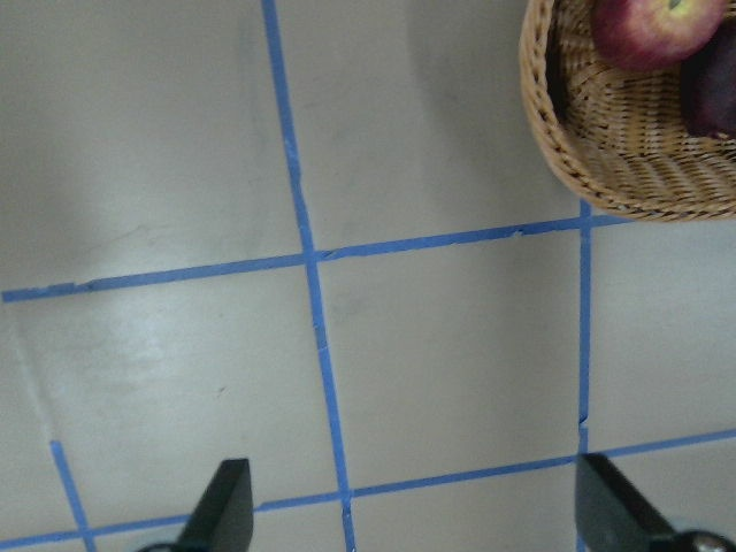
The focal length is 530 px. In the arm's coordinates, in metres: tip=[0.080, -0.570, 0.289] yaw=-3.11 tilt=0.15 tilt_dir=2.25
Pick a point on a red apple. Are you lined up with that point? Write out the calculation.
Red apple: at (657, 30)
Going straight down, the gripper lands at: (353, 266)
Error right in the image ≈ 0.197 m
Error up in the image ≈ 0.167 m
Image right, in the arm's axes = (cos(yaw), sin(yaw)) = (cos(-3.11), sin(-3.11)) = (-1.000, -0.032)
Image up, in the arm's axes = (-sin(yaw), cos(yaw)) = (0.032, -1.000)
Move = error right × image right + error up × image up = 0.197 × (-1.000, -0.032) + 0.167 × (0.032, -1.000) = (-0.192, -0.173) m
New position = tip + move = (0.080, -0.570) + (-0.192, -0.173) = (-0.112, -0.743) m
Distance to move = √((-0.192)² + (-0.173)²) = 0.258 m
Lined up (within 0.02 m)? 0.258 ≥ 0.02, so no
